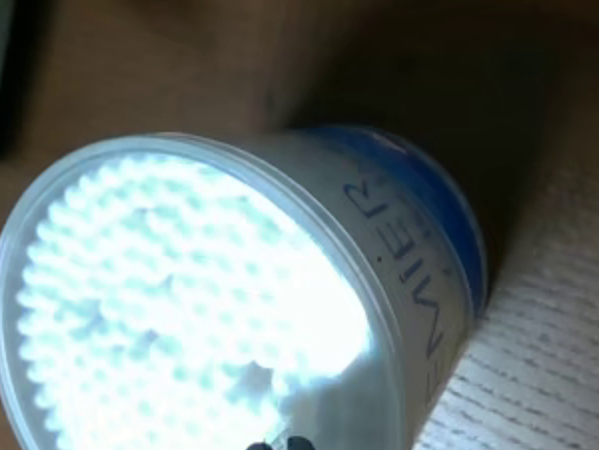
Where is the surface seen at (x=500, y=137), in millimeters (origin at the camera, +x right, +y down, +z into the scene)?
(46, -20, 152)

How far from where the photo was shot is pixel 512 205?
6.03 inches

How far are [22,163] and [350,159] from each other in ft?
0.464

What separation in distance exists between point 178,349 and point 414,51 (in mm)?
92

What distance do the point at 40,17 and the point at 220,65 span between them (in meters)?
0.068

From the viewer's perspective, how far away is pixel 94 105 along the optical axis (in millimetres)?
201

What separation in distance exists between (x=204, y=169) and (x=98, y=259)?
0.027 metres

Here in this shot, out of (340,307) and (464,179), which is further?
(464,179)

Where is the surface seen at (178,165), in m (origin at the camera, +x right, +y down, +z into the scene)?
(-0.018, -0.009, 0.099)

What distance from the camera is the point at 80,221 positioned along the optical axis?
0.109 m

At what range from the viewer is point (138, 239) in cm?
10.4

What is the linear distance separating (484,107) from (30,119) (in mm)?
146

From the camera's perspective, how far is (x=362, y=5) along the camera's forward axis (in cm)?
16.0

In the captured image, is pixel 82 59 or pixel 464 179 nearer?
pixel 464 179

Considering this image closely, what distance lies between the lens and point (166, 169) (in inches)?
3.93

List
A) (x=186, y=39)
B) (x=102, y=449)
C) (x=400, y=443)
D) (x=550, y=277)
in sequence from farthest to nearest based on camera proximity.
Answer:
(x=186, y=39) → (x=550, y=277) → (x=102, y=449) → (x=400, y=443)

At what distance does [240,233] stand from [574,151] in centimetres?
8.6

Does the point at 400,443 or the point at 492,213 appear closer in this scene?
the point at 400,443

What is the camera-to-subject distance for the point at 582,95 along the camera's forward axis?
143 millimetres

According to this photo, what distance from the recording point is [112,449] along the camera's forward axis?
0.374 feet

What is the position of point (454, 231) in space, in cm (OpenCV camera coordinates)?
(3.3, 0.1, 13.9)

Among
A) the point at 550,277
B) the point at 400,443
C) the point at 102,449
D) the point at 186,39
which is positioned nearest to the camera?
the point at 400,443

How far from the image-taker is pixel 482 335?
6.35 inches
